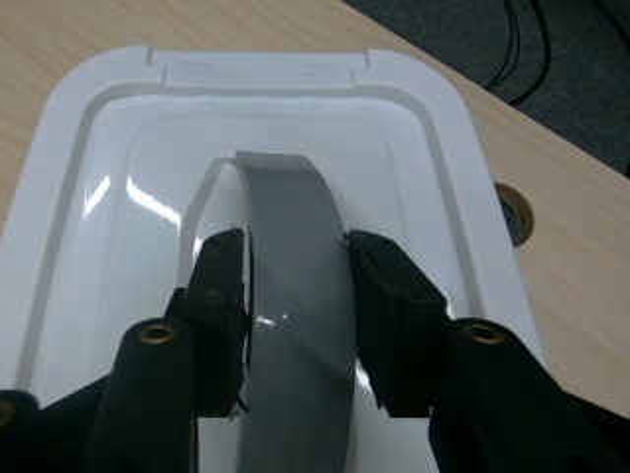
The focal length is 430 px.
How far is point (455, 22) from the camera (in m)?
1.12
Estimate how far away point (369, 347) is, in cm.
8.5
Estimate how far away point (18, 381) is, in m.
0.13
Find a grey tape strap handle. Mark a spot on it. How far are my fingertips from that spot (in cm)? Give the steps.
Where the fingertips would meet: pixel (293, 261), depth ≈ 11.2 cm
Grey tape strap handle: pixel (298, 296), depth ≈ 9.2 cm
Ahead = object depth - fingertip depth = 9.2 - 11.2 = -2.0 cm
Right of the fingertips ≈ 0.0 cm
Down from the fingertips ≈ 0.6 cm
Distance = sqrt(ahead^2 + right^2 + down^2) = sqrt((-2.0)^2 + 0.0^2 + 0.6^2) = 2.1 cm
